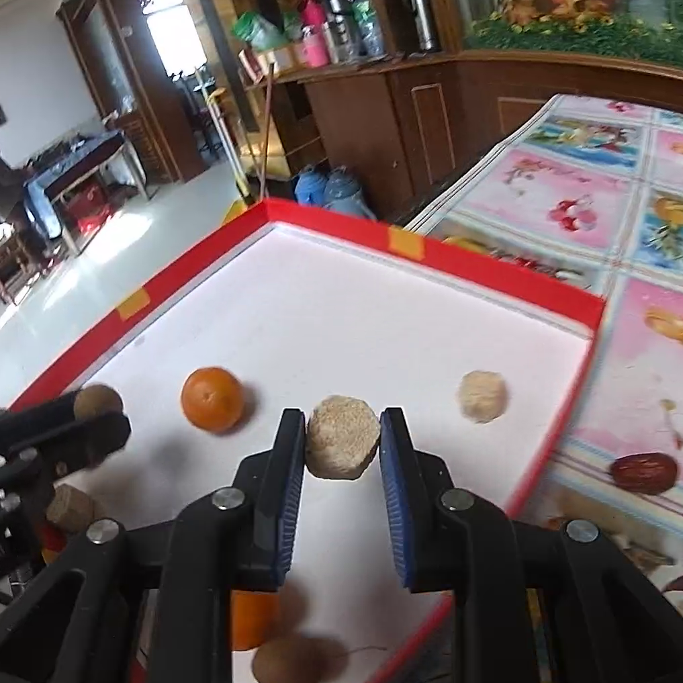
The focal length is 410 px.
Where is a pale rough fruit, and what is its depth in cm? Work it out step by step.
Pixel: (342, 436)
Opposite edges: (339, 480), (345, 396)
Span in the image = √((345 − 339)² + (480 − 396)²) = 84 px
Actual span ≈ 2.6 cm
Depth = focal length × actual span ÷ span in the image = 410 × 2.6 ÷ 84 = 12.7 cm
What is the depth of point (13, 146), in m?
3.18
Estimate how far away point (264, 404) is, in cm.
20.7
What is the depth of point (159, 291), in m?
0.28
